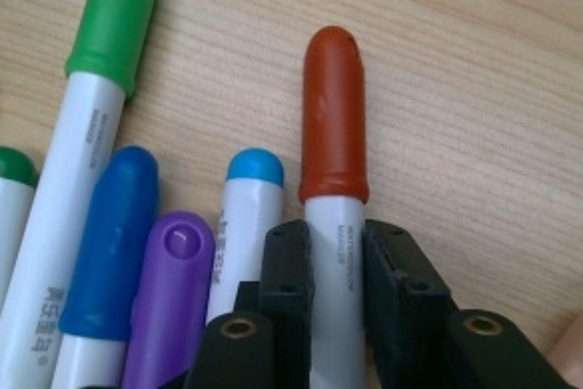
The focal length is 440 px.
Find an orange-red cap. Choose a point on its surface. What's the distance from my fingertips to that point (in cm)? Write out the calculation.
Where the fingertips would meet: pixel (331, 250), depth ≈ 11.2 cm
Orange-red cap: pixel (334, 114), depth ≈ 8.8 cm
Forward = object depth - fingertip depth = 8.8 - 11.2 = -2.4 cm
Right of the fingertips ≈ -0.1 cm
Down from the fingertips ≈ -2.9 cm
Total distance = √(forward² + right² + down²) = √((-2.4)² + (-0.1)² + (-2.9)²) = 3.8 cm
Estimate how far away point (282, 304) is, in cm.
6.9
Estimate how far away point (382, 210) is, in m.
0.115
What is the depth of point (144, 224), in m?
0.106
